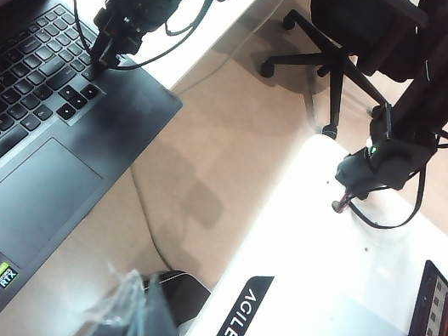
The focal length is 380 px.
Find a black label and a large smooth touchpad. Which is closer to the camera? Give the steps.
Black label: at (244, 311), depth ~ 44.5 cm
Large smooth touchpad: at (32, 192), depth ~ 39.9 cm
Comparison: 39.9 < 44.5
Closer to the camera: large smooth touchpad
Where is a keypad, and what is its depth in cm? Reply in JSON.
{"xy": [75, 72], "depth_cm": 48.5}
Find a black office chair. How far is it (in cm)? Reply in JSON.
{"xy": [367, 22], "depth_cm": 145.1}
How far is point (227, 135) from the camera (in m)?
1.514
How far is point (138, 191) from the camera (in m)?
1.269
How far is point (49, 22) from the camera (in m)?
0.505
